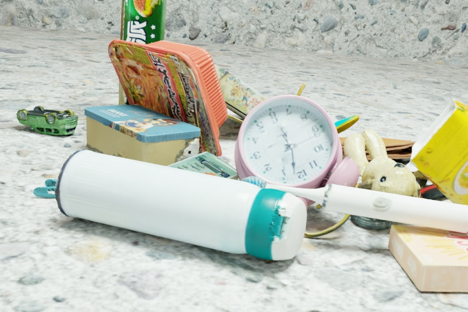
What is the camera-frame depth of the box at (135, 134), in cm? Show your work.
Edge pixels: (86, 123), (199, 145)
Real size parallel to the image plane ~ 15.1 cm
Size in the image = sqrt((199 - 86)**2 + (145 - 123)**2) = 115 px
Focal length ~ 530 px
Distance = focal length * real size / size in the image = 530 * 15.1 / 115 = 69.6 cm
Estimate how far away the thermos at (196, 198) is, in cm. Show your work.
Edge pixels: (58, 177), (304, 231)
Real size parallel to the image plane ~ 23.2 cm
Size in the image = sqrt((304 - 58)**2 + (231 - 177)**2) = 252 px
Distance = focal length * real size / size in the image = 530 * 23.2 / 252 = 48.8 cm
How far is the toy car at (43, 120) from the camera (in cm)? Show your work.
Edge pixels: (16, 116), (77, 124)
Real size parallel to the image plane ~ 9.1 cm
Size in the image = sqrt((77 - 16)**2 + (124 - 116)**2) = 62 px
Distance = focal length * real size / size in the image = 530 * 9.1 / 62 = 77.8 cm
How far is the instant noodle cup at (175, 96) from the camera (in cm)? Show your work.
Edge pixels: (110, 42), (227, 114)
Real size parallel to the image plane ~ 19.5 cm
Size in the image = sqrt((227 - 110)**2 + (114 - 42)**2) = 137 px
Distance = focal length * real size / size in the image = 530 * 19.5 / 137 = 75.4 cm
